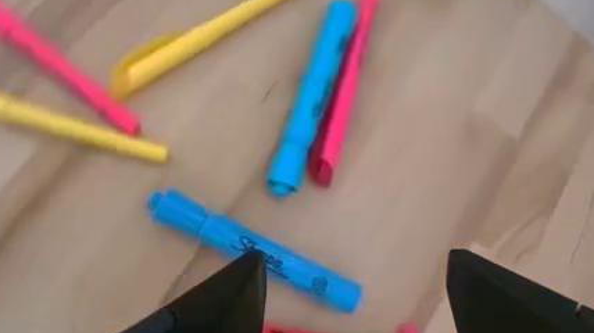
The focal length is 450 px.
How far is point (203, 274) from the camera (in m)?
0.236
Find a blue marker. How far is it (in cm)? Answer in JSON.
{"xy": [303, 126], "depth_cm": 24.7}
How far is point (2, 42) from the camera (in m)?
0.219
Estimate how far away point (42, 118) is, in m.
0.214
